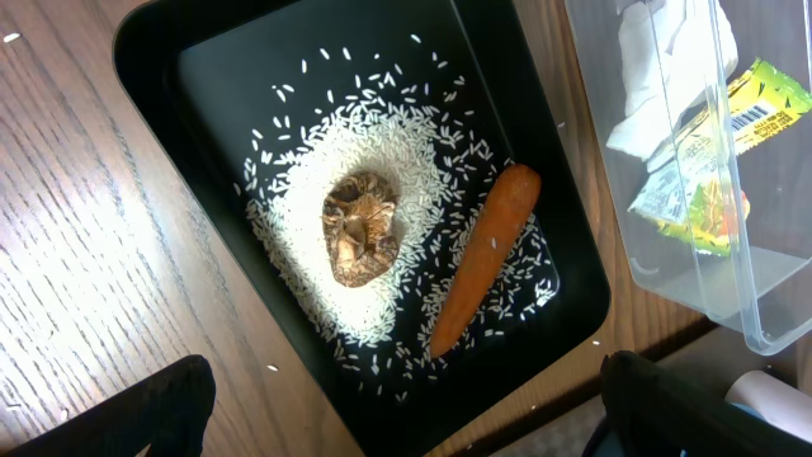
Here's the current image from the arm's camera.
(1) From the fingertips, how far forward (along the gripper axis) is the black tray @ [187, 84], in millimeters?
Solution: 150
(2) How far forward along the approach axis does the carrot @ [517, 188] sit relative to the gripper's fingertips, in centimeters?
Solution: 16.5
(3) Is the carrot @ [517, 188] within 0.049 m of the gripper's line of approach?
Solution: no
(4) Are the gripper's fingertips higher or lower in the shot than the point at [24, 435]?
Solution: higher
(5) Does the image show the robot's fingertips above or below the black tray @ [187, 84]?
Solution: below
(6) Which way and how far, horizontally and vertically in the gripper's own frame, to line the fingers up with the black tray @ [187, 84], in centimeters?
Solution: left 11.3 and up 4.7
